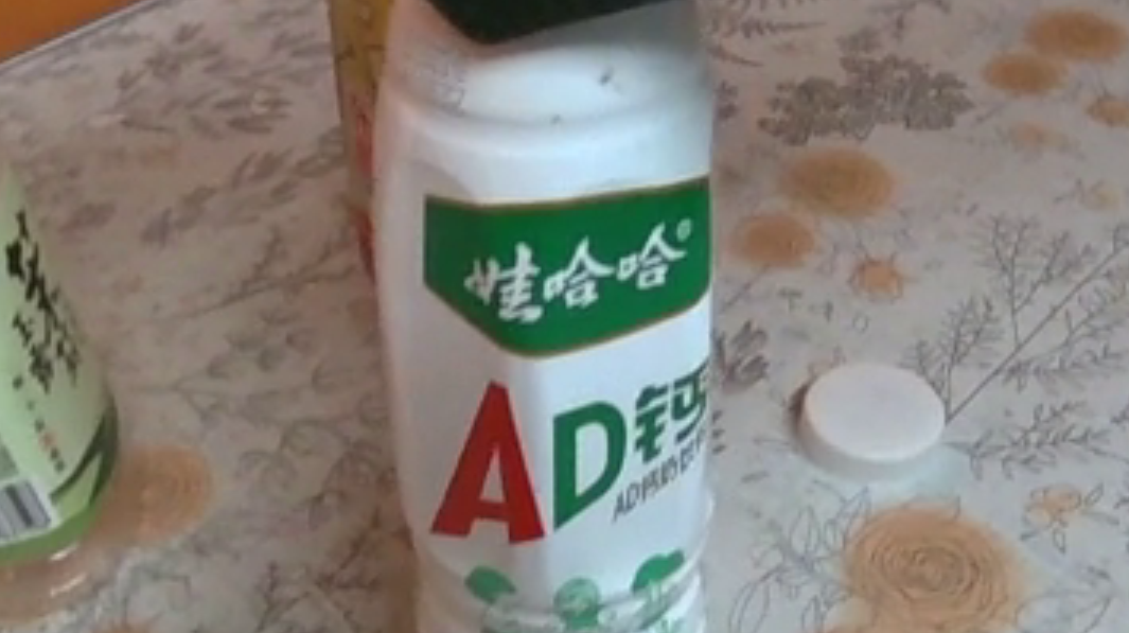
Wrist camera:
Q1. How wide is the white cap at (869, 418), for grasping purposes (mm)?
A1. Around 42 millimeters.

